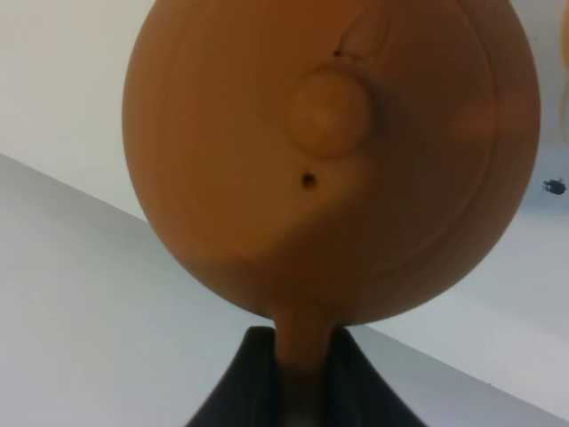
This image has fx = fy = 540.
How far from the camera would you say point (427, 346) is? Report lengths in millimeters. 370 mm
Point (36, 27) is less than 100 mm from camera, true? no
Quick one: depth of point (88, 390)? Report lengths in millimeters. 384 mm
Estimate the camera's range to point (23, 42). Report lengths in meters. 0.309 m
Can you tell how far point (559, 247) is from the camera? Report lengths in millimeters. 239 mm
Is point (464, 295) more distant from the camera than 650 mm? no
